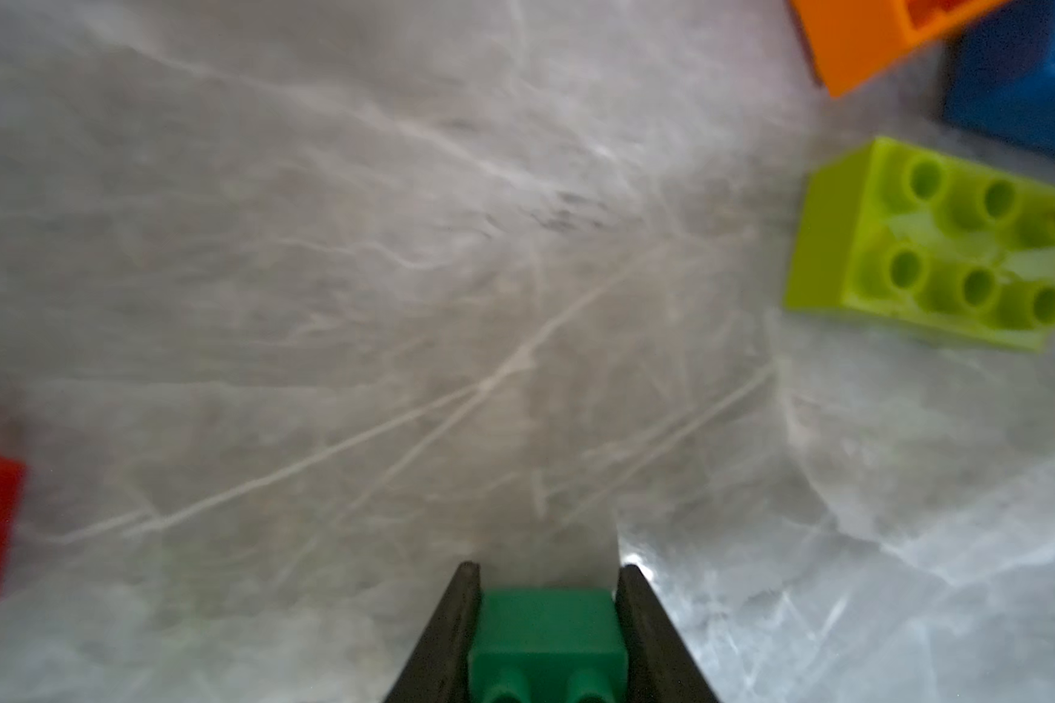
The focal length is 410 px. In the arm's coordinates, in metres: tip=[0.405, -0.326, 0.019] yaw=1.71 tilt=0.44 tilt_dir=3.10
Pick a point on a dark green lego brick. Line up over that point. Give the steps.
Dark green lego brick: pixel (546, 654)
Where the gripper would land: (547, 589)
Gap right in the image: about -0.001 m
Gap up in the image: about -0.001 m
Image right, in the arm's axes = (cos(yaw), sin(yaw)) = (cos(1.71), sin(1.71)) = (-0.139, 0.990)
Image up, in the arm's axes = (-sin(yaw), cos(yaw)) = (-0.990, -0.139)
Move = gap right * image right + gap up * image up = -0.001 * (-0.139, 0.990) + (-0.001) * (-0.990, -0.139) = (0.001, -0.001) m
Goal = tip + move = (0.405, -0.326) + (0.001, -0.001) = (0.406, -0.327) m
Length of the move = sqrt(0.001^2 + (-0.001)^2) = 0.001 m
Lined up before moving (within 0.02 m)? 0.001 < 0.02, so yes
